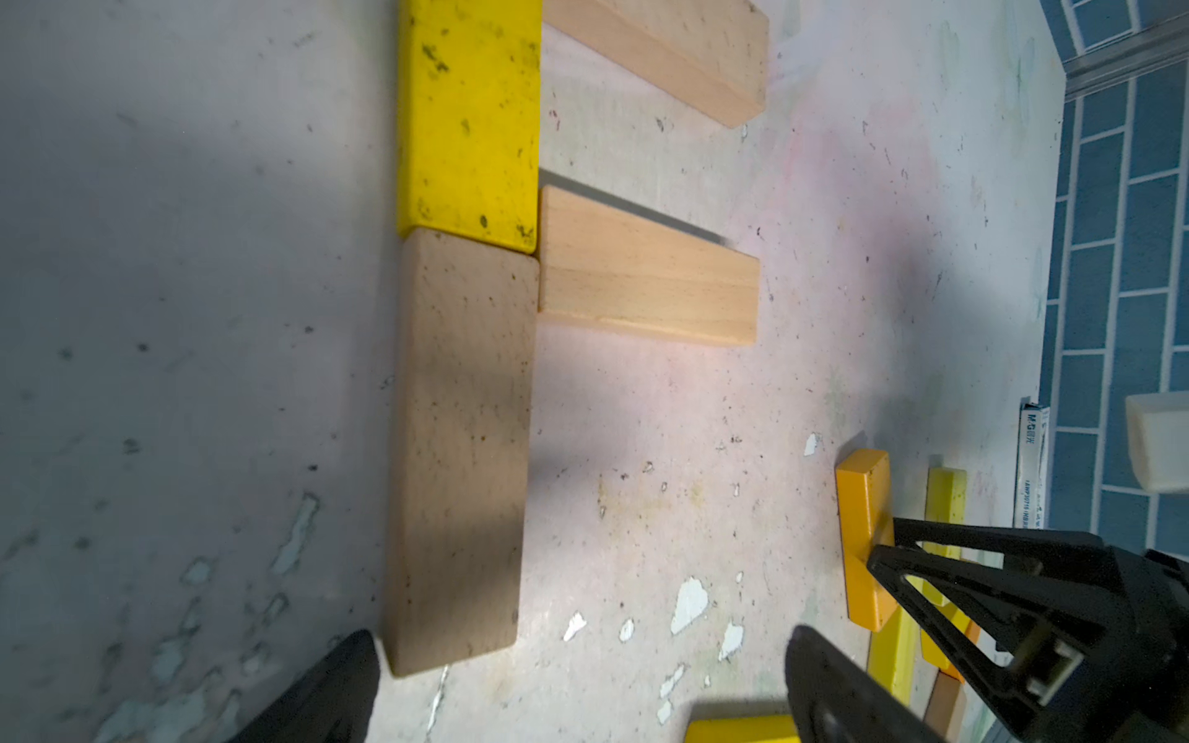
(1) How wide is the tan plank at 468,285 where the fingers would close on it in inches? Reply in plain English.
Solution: The true width of the tan plank at 468,285 is 1.2 inches.
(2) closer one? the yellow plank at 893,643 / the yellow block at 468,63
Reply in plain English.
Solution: Comparing how far the yellow plank at 893,643 and the yellow block at 468,63 are from the camera, the nearer is the yellow block.
